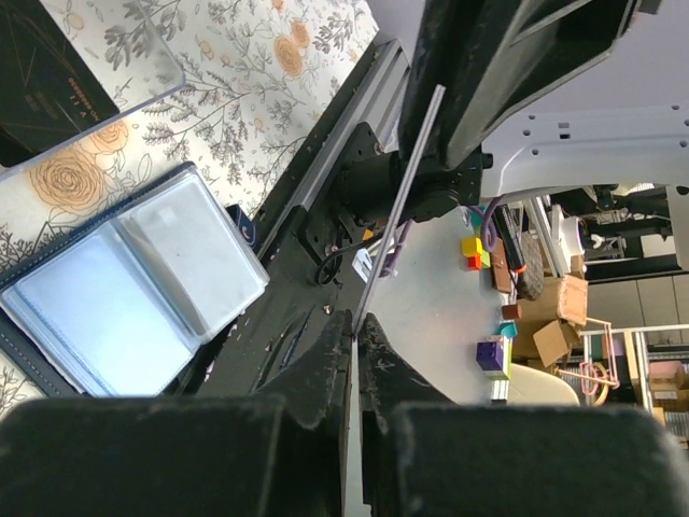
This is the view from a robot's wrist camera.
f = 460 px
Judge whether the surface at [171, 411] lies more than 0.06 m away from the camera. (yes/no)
no
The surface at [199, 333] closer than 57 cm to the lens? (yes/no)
yes
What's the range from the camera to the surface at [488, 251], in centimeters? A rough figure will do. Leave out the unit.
79
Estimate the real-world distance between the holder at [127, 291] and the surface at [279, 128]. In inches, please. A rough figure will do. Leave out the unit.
8
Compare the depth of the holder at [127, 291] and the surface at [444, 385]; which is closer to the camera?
holder at [127, 291]
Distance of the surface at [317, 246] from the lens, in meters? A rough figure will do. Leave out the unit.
0.42
